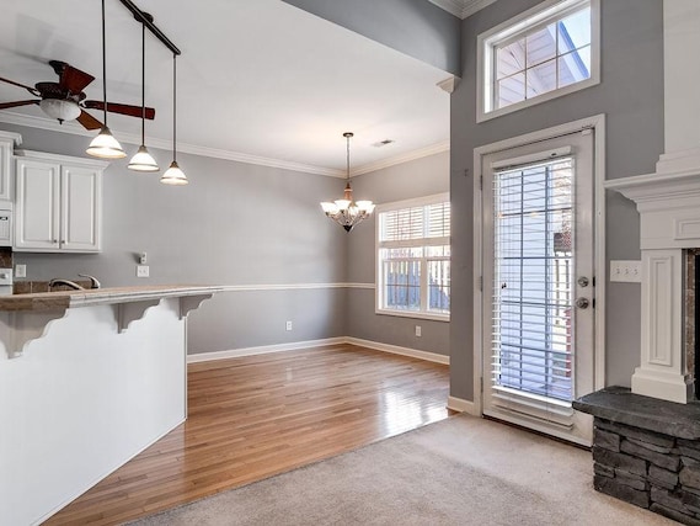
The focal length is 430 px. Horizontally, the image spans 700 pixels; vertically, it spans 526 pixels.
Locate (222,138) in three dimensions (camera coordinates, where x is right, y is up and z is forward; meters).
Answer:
(-1.55, 1.50, 5.12)

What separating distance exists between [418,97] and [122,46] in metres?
2.48

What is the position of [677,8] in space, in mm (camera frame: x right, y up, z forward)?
(1820, 1419, 2449)

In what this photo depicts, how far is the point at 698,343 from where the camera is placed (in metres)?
2.40

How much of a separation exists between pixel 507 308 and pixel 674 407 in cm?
115

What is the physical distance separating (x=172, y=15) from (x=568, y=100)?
8.68ft

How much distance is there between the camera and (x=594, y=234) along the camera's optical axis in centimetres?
275

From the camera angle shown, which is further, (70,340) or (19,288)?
(19,288)

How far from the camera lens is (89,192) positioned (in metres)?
4.36

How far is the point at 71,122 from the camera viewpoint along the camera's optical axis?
175 inches

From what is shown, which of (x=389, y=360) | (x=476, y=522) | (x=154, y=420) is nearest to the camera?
(x=476, y=522)

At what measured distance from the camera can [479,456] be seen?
2658 millimetres

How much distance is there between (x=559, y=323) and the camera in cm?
292

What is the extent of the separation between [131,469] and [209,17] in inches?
111

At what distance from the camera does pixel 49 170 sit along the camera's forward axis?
13.5 feet

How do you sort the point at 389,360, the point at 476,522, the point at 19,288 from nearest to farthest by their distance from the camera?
the point at 476,522 < the point at 19,288 < the point at 389,360

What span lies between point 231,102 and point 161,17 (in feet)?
4.42

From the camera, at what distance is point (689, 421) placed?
205cm

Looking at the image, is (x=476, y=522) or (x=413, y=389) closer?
(x=476, y=522)

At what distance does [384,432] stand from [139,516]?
1.64 metres

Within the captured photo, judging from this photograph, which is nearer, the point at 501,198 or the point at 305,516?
the point at 305,516

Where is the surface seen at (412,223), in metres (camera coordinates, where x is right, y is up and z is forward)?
(0.85, 0.54, 5.88)

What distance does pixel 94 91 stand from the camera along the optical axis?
12.5 feet
